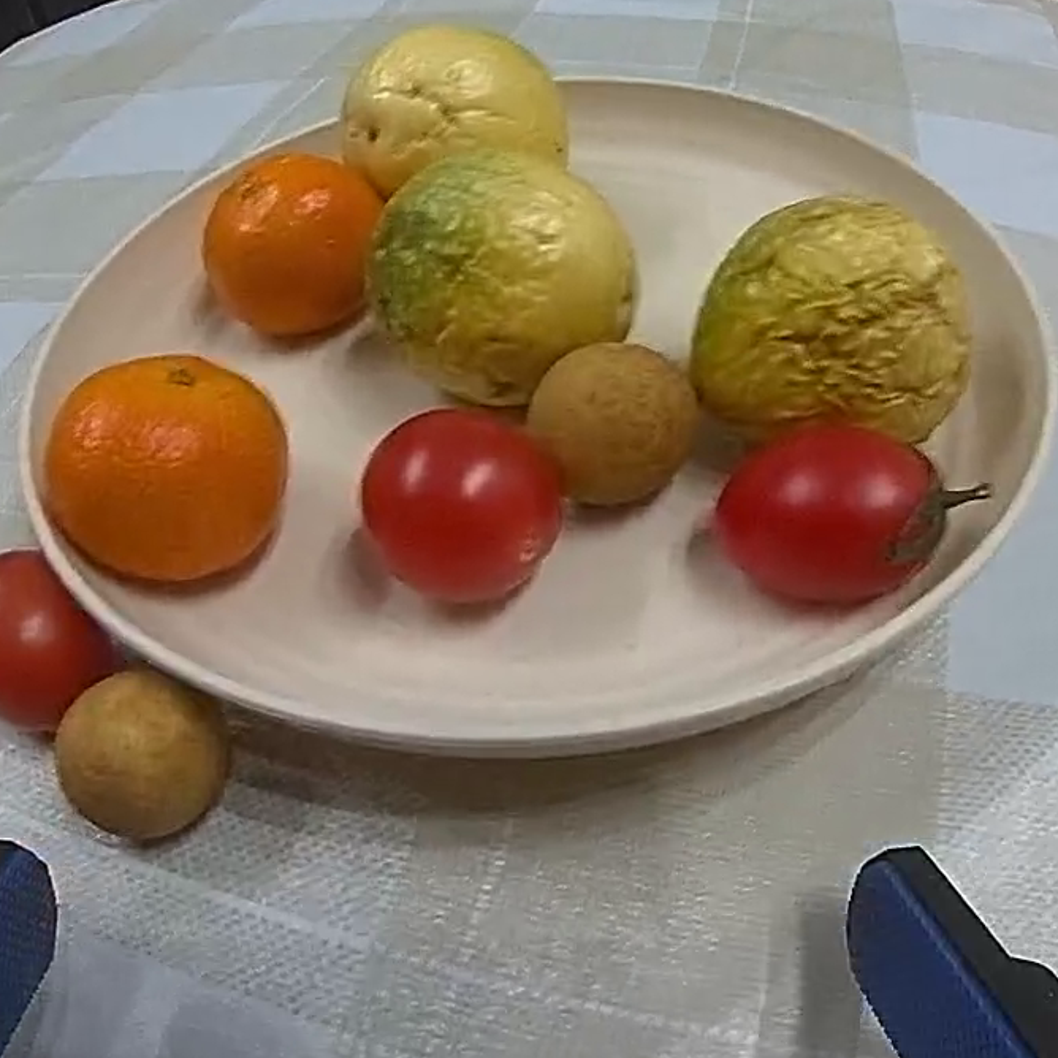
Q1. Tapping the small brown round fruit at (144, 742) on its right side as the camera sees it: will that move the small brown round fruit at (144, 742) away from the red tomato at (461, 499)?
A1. Yes

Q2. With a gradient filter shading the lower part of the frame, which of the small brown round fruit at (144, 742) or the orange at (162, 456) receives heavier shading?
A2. The small brown round fruit

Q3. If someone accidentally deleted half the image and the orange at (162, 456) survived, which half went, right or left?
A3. Right

